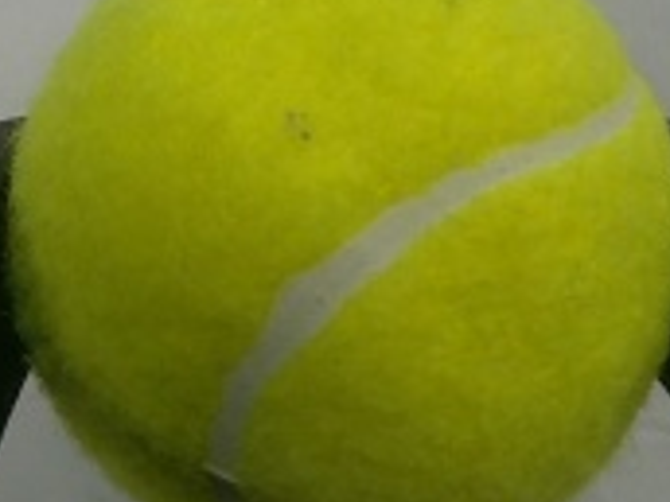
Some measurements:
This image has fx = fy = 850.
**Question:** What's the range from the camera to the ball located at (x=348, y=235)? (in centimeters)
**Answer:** 6.4 centimeters

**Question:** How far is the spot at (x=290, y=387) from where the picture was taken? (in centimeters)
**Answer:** 6.6 centimeters

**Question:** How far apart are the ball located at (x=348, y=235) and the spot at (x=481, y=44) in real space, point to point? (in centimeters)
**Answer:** 1.9 centimeters

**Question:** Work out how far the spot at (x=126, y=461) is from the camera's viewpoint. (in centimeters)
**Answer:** 7.5 centimeters

